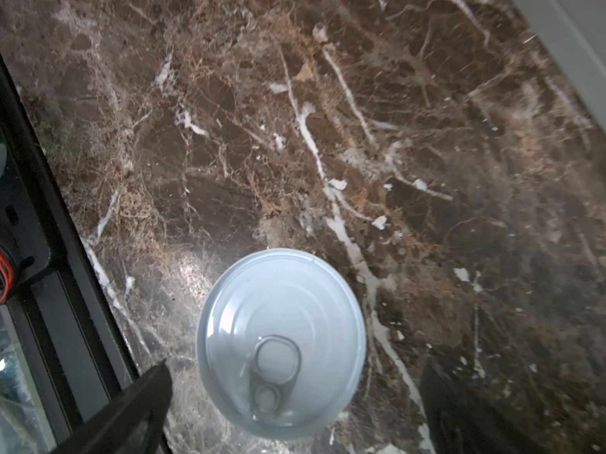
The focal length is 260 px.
**how far left or right do the fingers have to go to be in line with the marble at 448,160
(Unit: cm) No need to be exact.**
right by 11 centimeters

**What's the straight-line gap from fingertip to the can at 279,341? (Unit: cm) No need to be exact.**
2 centimeters

**Question for the scene: gripper goes 20 centimeters ahead in its facing direction — is the marble at 448,160 still beyond it?**
no

